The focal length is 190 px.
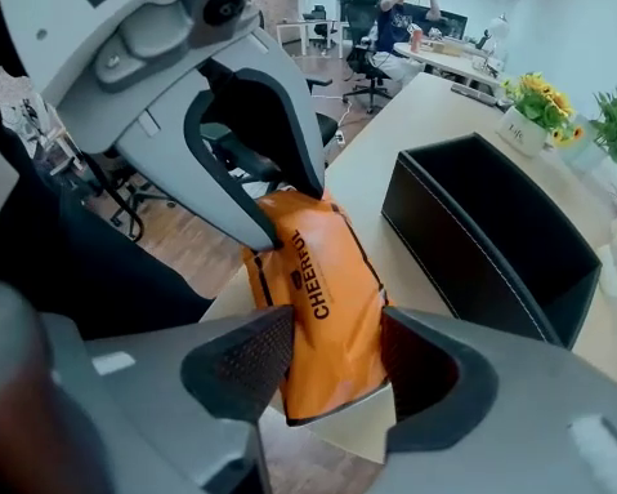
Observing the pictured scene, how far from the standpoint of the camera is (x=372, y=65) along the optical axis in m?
1.250

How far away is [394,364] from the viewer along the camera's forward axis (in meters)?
0.064

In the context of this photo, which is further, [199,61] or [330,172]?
[330,172]

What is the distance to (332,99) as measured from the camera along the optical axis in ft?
6.454

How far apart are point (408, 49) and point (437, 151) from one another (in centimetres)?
142.7

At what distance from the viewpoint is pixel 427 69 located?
945 mm

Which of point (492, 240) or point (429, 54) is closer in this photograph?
point (492, 240)

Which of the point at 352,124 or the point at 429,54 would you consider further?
the point at 352,124

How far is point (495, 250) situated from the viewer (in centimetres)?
9.4

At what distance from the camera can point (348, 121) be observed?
173.0 centimetres

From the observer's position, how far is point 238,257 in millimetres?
1159

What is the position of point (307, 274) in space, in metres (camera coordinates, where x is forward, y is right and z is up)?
(0.103, -0.001, -0.014)

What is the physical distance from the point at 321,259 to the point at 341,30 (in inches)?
221.77

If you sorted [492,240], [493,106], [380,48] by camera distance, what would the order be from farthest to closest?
[380,48]
[493,106]
[492,240]

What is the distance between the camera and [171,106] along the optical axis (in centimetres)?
7.8

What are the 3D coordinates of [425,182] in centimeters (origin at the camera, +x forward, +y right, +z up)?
(13.2, 9.4, 5.0)

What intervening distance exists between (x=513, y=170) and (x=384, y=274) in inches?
7.15

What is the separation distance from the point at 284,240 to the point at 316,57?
4.957 meters

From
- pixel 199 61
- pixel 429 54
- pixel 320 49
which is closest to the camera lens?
pixel 199 61

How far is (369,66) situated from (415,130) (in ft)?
5.871

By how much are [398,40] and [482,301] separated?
201.9 cm

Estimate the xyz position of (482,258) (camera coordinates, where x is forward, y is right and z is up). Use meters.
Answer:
(0.104, 0.118, -0.013)

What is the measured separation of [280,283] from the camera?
0.114 meters
